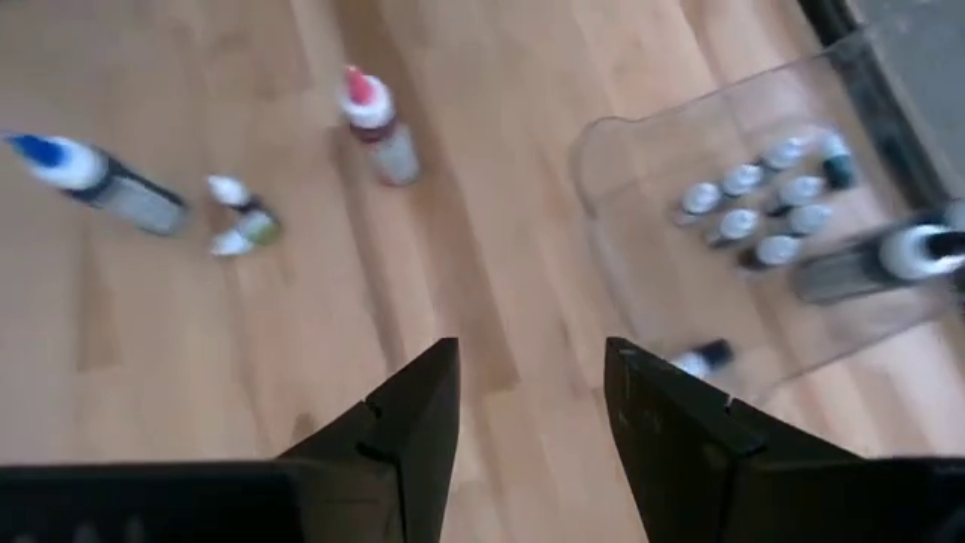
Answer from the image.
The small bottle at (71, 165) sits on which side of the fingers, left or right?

left

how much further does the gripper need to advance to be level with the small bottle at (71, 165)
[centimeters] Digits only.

18.6

